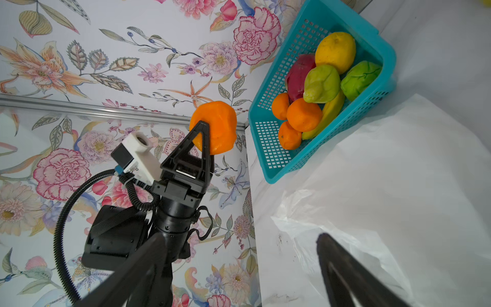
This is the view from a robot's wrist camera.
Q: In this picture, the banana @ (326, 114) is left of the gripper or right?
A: right
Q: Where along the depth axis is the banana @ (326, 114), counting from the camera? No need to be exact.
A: 15 inches
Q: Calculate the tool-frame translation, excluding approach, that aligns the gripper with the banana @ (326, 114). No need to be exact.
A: 8 inches right, 1 inch down
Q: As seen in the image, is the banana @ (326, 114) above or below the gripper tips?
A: above
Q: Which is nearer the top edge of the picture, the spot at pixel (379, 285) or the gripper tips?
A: the gripper tips
